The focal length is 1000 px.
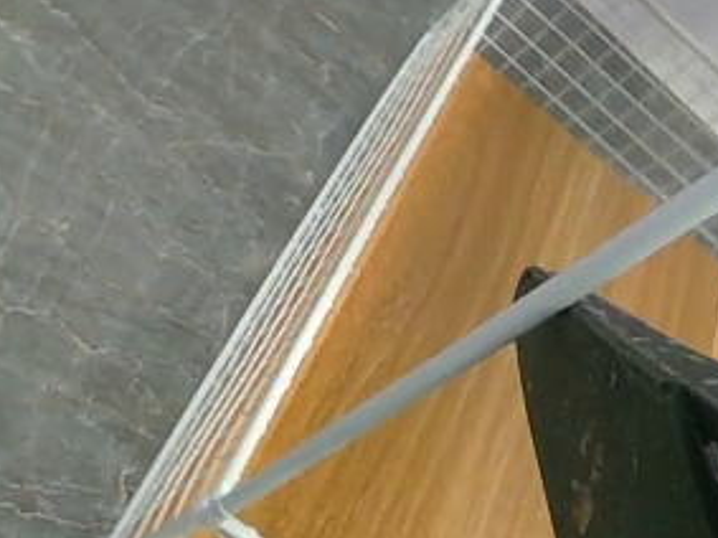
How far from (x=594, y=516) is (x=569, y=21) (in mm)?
452

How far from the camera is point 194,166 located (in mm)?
344

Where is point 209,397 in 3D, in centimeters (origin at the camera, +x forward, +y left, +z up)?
(30.3, 4.6, -3.9)

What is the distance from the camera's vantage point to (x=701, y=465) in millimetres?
97

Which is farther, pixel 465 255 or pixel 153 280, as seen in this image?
pixel 465 255

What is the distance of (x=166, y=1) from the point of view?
14.66 inches

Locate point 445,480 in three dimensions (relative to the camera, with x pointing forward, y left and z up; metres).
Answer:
(0.330, -0.026, -0.067)

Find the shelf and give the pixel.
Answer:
(478,379)

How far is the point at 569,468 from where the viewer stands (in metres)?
0.13

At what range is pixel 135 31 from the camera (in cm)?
35.6

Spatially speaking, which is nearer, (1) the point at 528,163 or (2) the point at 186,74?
(2) the point at 186,74

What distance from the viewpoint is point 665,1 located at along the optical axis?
55.1cm

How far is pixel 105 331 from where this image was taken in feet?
0.97

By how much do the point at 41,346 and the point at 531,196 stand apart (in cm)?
22.2

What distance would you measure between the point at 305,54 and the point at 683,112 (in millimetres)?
253

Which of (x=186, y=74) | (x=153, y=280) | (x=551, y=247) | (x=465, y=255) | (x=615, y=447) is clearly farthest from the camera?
(x=551, y=247)

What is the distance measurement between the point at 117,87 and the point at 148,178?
37 mm

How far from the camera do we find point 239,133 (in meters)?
0.36
